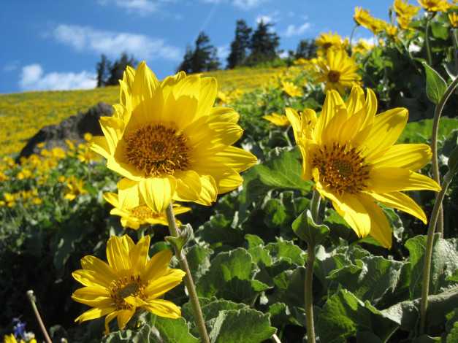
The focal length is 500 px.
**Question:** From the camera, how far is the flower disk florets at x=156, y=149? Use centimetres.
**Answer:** 22.9

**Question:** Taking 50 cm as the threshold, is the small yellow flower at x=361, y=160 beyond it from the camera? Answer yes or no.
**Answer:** No.

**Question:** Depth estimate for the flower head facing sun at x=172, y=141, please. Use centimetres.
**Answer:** 23.3

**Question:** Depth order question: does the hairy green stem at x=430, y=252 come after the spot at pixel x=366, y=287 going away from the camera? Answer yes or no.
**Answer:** No.

